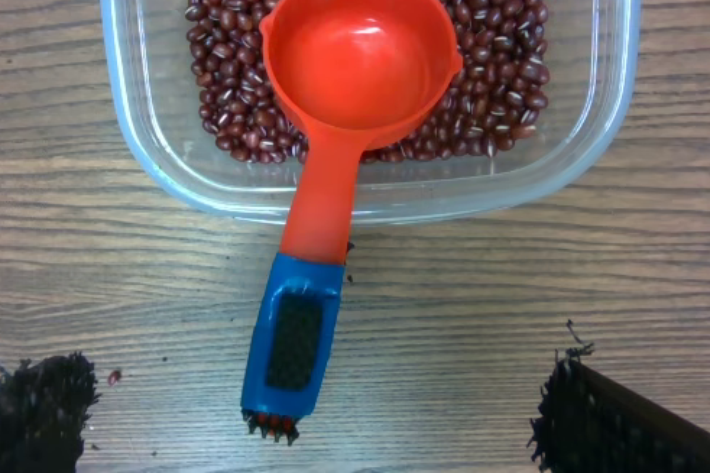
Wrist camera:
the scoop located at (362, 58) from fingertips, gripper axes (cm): 1.4 right, 5.1 up, 10.5 forward
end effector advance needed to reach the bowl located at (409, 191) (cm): 7.0
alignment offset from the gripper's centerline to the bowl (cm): 2.8 right, 1.3 up
